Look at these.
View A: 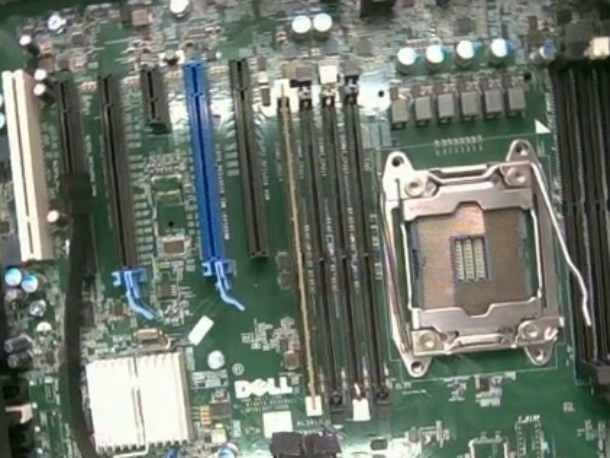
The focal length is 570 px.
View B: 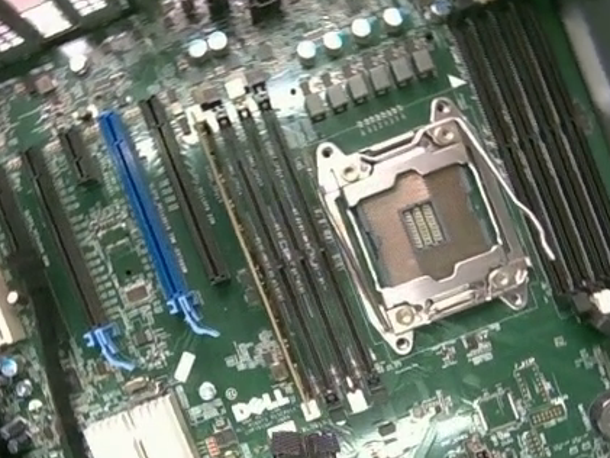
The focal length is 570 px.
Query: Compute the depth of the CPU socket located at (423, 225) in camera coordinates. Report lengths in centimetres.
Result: 26.6 cm
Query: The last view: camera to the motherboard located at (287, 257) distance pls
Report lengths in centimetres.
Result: 26.5 cm
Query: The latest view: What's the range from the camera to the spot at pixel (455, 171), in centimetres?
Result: 26.7 cm
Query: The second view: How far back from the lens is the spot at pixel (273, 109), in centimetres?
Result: 26.7 cm
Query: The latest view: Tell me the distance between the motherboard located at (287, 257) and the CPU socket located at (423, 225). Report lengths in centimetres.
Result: 6.4 cm
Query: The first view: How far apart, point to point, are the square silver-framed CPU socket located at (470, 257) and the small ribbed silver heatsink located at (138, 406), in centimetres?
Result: 16.7 cm
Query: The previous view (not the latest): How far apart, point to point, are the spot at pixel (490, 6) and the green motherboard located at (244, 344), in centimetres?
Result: 19.2 cm
